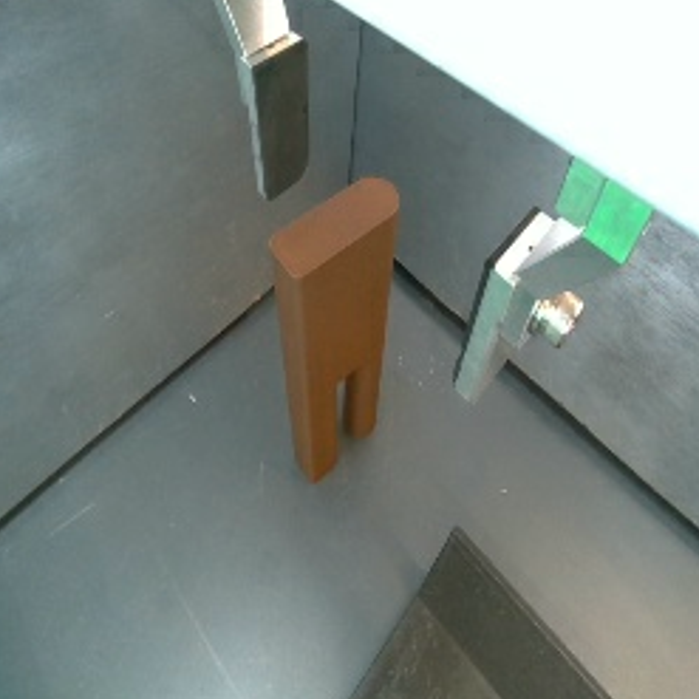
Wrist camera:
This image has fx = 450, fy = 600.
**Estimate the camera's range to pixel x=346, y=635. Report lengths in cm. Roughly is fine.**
26

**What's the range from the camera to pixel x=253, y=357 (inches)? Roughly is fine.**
14

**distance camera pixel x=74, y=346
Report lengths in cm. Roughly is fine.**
30

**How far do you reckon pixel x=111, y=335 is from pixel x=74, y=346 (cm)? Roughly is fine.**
2

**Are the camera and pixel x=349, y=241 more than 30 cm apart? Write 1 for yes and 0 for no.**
0

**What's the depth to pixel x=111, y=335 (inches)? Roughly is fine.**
12

